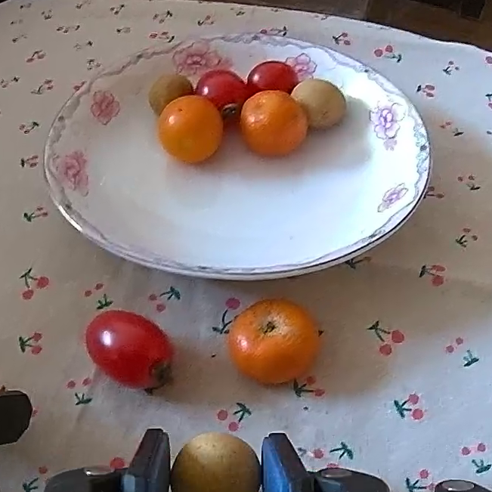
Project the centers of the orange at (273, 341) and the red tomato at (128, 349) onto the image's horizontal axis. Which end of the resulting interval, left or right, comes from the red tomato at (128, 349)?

Left

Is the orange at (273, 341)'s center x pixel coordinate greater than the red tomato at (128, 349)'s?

Yes

